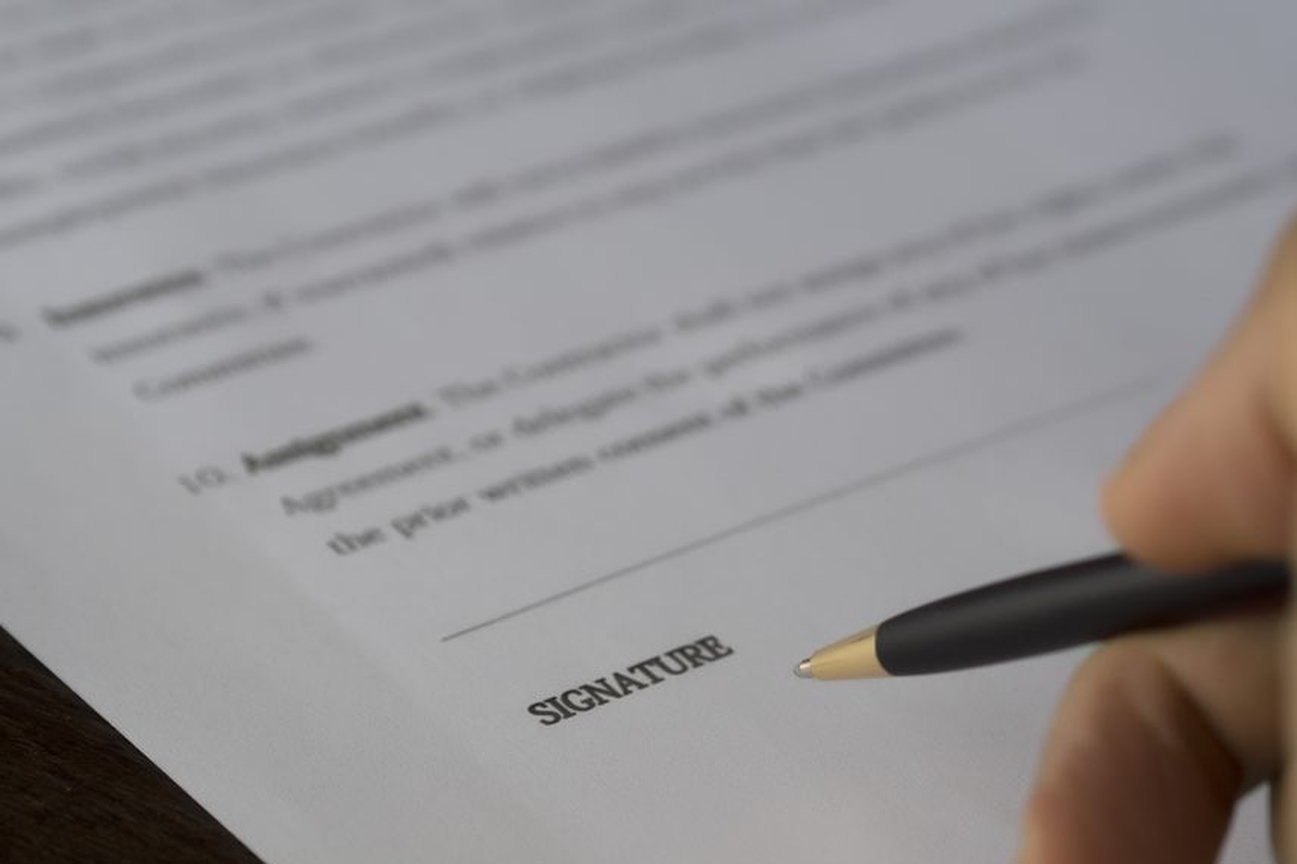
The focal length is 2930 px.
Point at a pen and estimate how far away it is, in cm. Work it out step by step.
Location: (1041, 617)
Edges: (796, 667), (1287, 569)
Size in pixels = sqrt((1287 - 796)^2 + (667 - 569)^2) = 501 px
Physical size ≈ 4.8 cm
Distance from the camera = focal length * physical size / size in pixels = 2930 * 4.8 / 501 = 28.1 cm
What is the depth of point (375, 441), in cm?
34.8
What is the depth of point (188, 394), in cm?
35.4
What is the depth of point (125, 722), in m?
0.298
